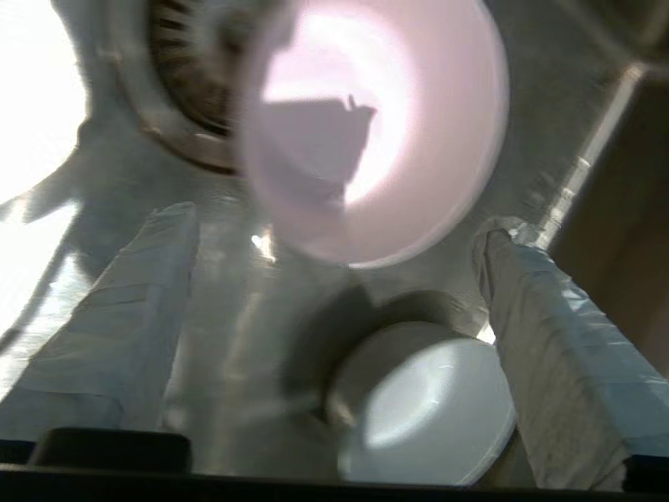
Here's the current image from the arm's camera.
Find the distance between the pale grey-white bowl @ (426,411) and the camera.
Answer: 0.309 m
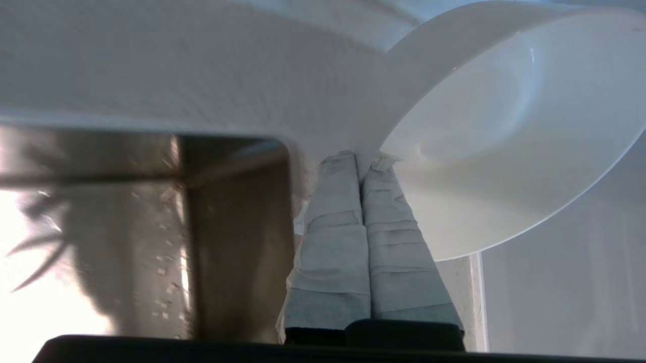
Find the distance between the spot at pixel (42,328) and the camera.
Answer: 0.307 m
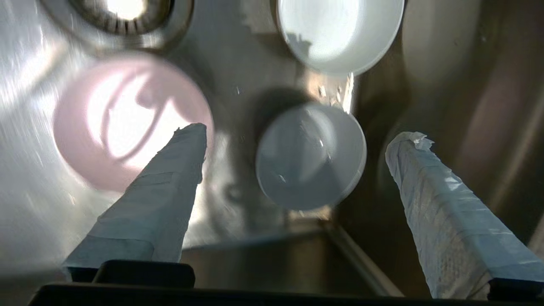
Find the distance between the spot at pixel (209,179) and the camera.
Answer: 0.310 m
